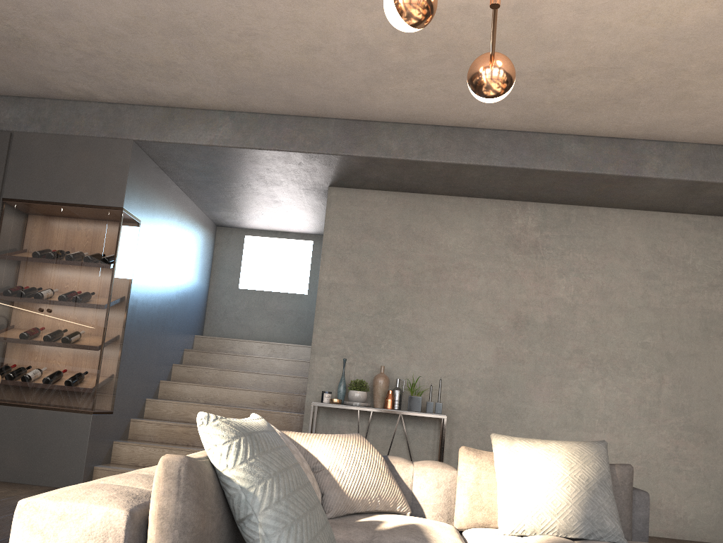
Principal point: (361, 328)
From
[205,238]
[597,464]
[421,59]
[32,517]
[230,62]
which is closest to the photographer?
[32,517]

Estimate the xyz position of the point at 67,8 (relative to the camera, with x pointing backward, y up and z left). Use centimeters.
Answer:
(-382, 196, 180)

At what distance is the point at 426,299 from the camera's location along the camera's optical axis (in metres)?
5.46

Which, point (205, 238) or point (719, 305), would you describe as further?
point (205, 238)

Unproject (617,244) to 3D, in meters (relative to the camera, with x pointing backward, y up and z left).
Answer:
(-5.44, 0.73, -2.23)

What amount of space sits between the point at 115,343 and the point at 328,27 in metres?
2.92

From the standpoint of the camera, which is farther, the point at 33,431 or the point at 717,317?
the point at 717,317

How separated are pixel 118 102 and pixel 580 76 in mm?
3524

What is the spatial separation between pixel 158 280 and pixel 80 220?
3.22ft

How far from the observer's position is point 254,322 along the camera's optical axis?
7.22 meters

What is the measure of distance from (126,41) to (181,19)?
552mm

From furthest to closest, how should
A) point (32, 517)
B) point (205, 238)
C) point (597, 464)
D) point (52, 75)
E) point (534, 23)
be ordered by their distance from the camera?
1. point (205, 238)
2. point (52, 75)
3. point (534, 23)
4. point (597, 464)
5. point (32, 517)

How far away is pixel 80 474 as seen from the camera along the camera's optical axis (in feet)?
15.4

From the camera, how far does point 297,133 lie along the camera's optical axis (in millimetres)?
4936

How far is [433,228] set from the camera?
18.2 ft

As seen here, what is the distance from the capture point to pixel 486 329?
5404 millimetres

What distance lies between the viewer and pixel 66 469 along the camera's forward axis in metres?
4.70

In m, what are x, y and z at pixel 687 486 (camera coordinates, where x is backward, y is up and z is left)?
(-5.16, -1.30, -2.69)

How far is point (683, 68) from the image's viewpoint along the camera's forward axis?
12.5 ft

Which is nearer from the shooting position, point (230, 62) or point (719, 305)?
point (230, 62)

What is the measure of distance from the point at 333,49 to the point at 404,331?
2387 millimetres

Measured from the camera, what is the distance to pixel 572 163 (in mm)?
4787

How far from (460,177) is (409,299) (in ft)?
3.68
